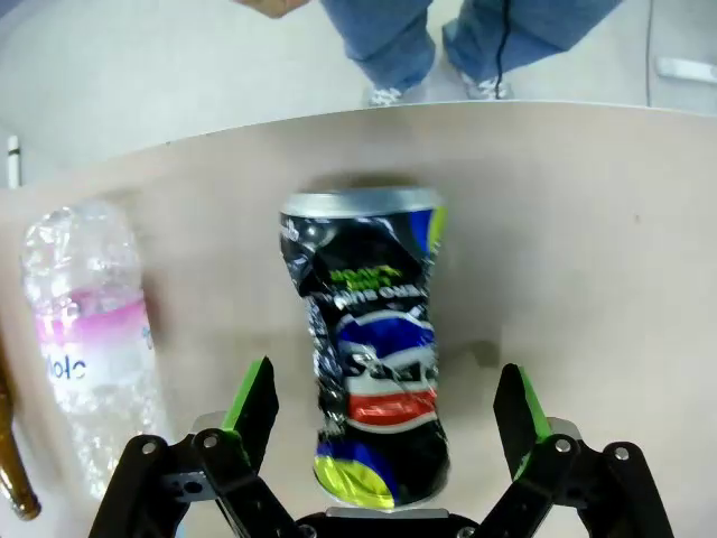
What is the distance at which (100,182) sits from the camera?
162 mm

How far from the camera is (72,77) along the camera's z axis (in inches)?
37.50

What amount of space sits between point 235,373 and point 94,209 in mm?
94

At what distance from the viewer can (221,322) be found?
16.6cm

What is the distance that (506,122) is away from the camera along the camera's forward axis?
13.8cm

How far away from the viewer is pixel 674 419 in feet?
0.494

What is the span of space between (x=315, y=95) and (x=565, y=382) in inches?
35.38

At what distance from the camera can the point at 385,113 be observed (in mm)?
143

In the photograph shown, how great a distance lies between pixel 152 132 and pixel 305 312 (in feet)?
3.410

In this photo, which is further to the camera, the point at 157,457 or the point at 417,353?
the point at 417,353

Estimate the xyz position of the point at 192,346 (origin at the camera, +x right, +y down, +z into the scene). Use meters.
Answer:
(-0.075, 0.032, 0.171)

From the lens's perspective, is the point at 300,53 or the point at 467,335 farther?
the point at 300,53

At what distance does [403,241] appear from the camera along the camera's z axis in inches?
4.38

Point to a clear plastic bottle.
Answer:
(91, 337)

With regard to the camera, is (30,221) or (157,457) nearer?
(157,457)

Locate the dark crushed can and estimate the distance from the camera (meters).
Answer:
(370, 349), 0.117 meters

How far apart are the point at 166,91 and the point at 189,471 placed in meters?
1.112

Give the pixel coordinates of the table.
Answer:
[583, 248]

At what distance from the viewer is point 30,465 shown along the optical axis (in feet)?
0.710

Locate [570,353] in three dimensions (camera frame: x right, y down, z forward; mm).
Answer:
(88, 33, 151)
